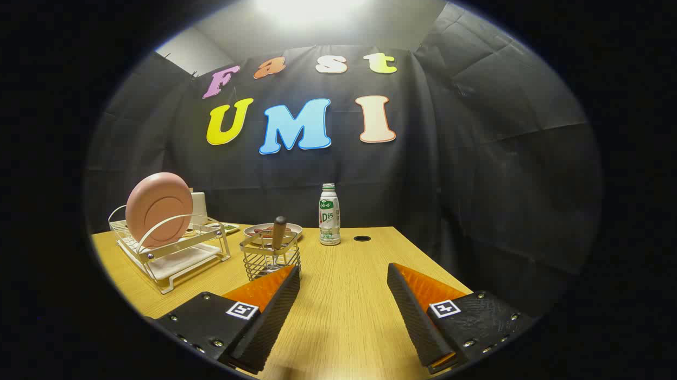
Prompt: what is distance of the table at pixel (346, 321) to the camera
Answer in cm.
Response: That's 16.1 cm.

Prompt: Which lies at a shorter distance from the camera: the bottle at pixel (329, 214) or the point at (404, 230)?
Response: I'd say the bottle at pixel (329, 214).

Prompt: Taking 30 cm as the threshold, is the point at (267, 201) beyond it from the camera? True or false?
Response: True.

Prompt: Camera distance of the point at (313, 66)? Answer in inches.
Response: About 32.1 in from the camera.

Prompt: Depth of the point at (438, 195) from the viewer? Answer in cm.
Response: Depth: 73.5 cm.

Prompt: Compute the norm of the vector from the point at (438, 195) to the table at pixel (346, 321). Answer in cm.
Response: Close to 75.2 cm.

